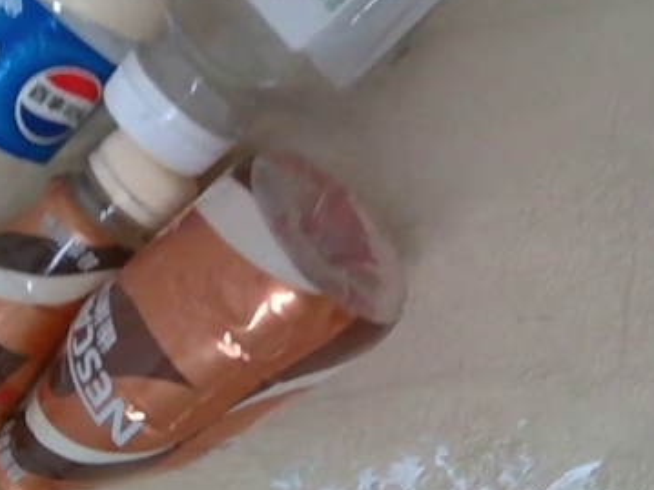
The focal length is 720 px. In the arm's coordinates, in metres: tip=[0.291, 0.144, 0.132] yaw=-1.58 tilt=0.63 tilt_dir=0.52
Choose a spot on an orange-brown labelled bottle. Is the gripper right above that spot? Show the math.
Orange-brown labelled bottle: at (274, 281)
Spot straight below the gripper: (478, 345)
Gap right in the image ≈ -0.034 m
Gap up in the image ≈ 0.022 m
Image right, in the arm's axes = (cos(yaw), sin(yaw)) = (cos(-1.58), sin(-1.58)) = (-0.009, -1.000)
Image up, in the arm's axes = (-sin(yaw), cos(yaw)) = (1.000, -0.009)
Move = gap right * image right + gap up * image up = -0.034 * (-0.009, -1.000) + 0.022 * (1.000, -0.009) = (0.022, 0.034) m
New position = tip + move = (0.291, 0.144) + (0.022, 0.034) = (0.313, 0.178) m
Length of the move = sqrt(0.022^2 + 0.034^2) = 0.040 m
Lined up (within 0.02 m)? 0.040 >= 0.02, so no
